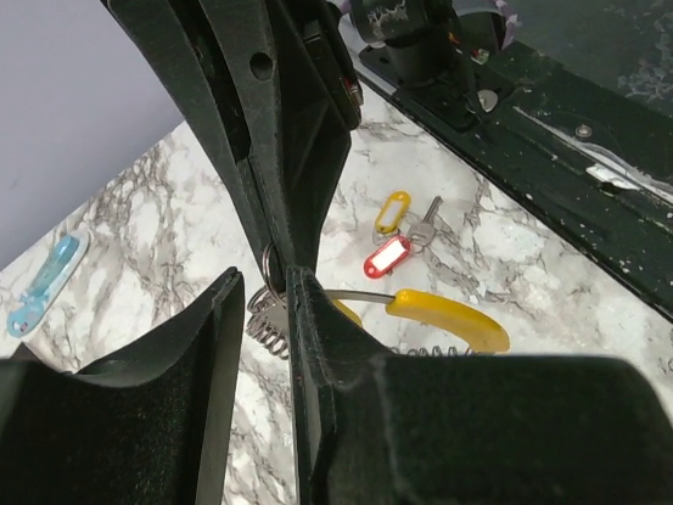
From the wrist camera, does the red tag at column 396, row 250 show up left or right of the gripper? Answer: Confirmed: right.
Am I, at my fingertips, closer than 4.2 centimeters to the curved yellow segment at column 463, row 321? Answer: no
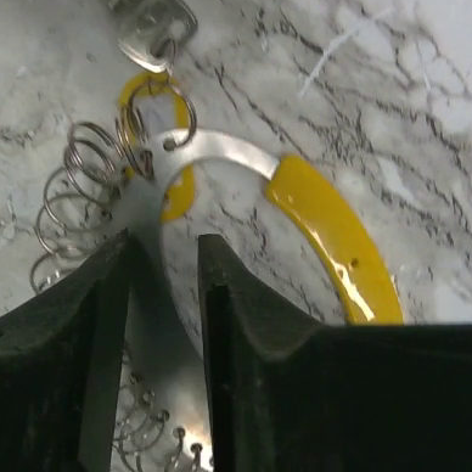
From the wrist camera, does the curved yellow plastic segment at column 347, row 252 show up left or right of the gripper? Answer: Confirmed: right.
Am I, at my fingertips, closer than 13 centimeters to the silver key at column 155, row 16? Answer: yes
